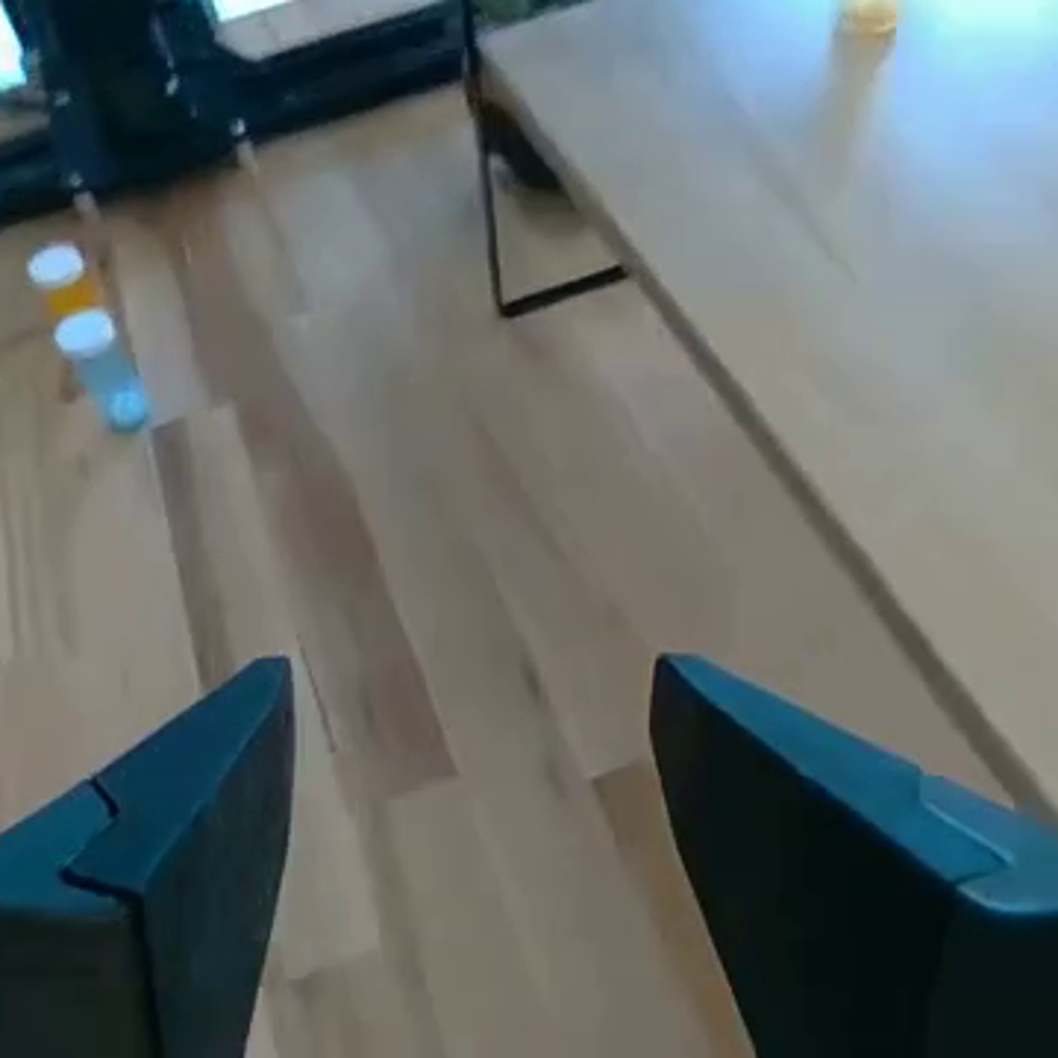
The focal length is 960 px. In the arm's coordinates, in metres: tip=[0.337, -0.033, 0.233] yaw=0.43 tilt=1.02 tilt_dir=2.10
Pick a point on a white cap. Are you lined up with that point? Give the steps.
White cap: at (89, 333)
Going straight down, the gripper lands at: (556, 1055)
Error right in the image ≈ -0.185 m
Error up in the image ≈ 0.292 m
Image right, in the arm's axes = (cos(yaw), sin(yaw)) = (cos(0.43), sin(0.43)) = (0.909, 0.417)
Image up, in the arm's axes = (-sin(yaw), cos(yaw)) = (-0.417, 0.909)
Move = error right × image right + error up × image up = -0.185 × (0.909, 0.417) + 0.292 × (-0.417, 0.909) = (-0.290, 0.188) m
New position = tip + move = (0.337, -0.033) + (-0.290, 0.188) = (0.047, 0.155) m
Distance to move = √((-0.290)² + 0.188²) = 0.346 m
Lined up (within 0.02 m)? 0.346 ≥ 0.02, so no
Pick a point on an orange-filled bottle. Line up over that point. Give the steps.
Orange-filled bottle: at (63, 274)
Going straight down, the gripper lands at: (556, 1055)
Error right in the image ≈ -0.209 m
Error up in the image ≈ 0.341 m
Image right, in the arm's axes = (cos(yaw), sin(yaw)) = (cos(0.43), sin(0.43)) = (0.909, 0.417)
Image up, in the arm's axes = (-sin(yaw), cos(yaw)) = (-0.417, 0.909)
Move = error right × image right + error up × image up = -0.209 × (0.909, 0.417) + 0.341 × (-0.417, 0.909) = (-0.332, 0.223) m
New position = tip + move = (0.337, -0.033) + (-0.332, 0.223) = (0.005, 0.190) m
Distance to move = √((-0.332)² + 0.223²) = 0.400 m
Lined up already (within 0.02 m)? 0.400 ≥ 0.02, so no
